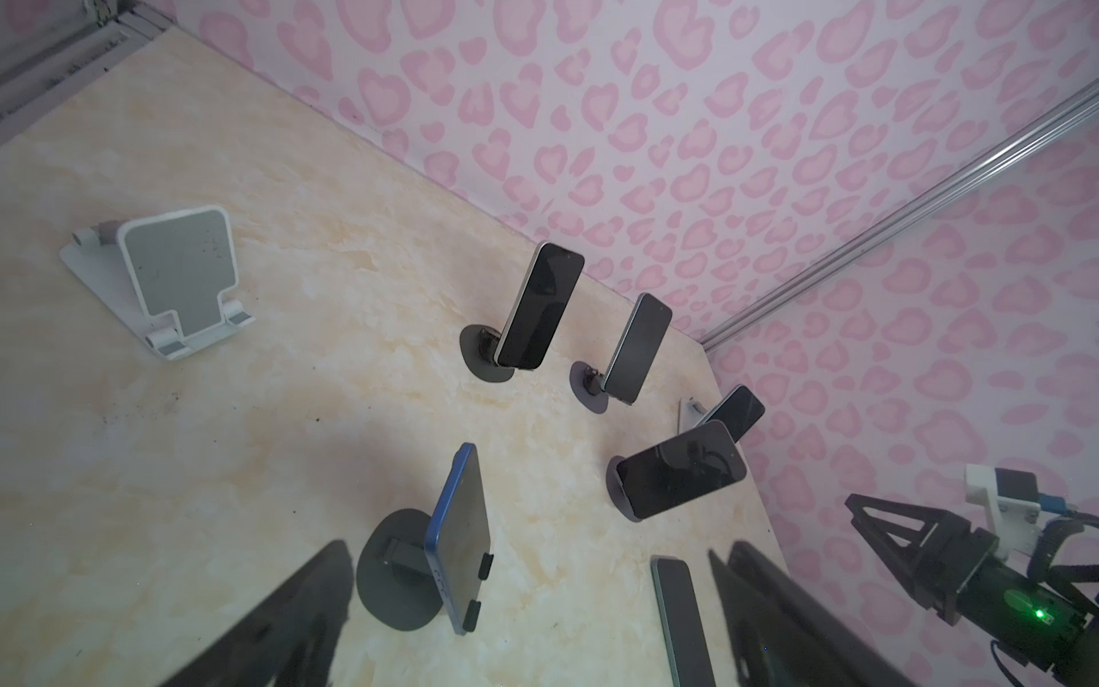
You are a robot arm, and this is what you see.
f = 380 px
Prompt: The white phone stand seen at [158, 265] stays put; to reach it, must the black stand seen at [478, 339] move farther from the camera or closer to it?
Response: closer

Prompt: Looking at the picture, would you say the white phone stand seen at [158, 265] is left or right of the dark phone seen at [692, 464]?
Response: left

Prompt: Thinking about the dark phone, would the white phone stand seen at [158, 265] need to go farther away from the camera or closer to the camera to end up in the same spot?
Response: farther

Prompt: Could you check if the dark phone is to the left or right of the black stand seen at [478, 339] in this image?
Response: right

Prompt: In the image, should the dark phone move up or down to reach the white phone stand seen at [158, 265]?
Response: up

Prompt: To get the dark phone to the black stand seen at [478, 339], which way does it have to go in the frame: down or up?
Response: up

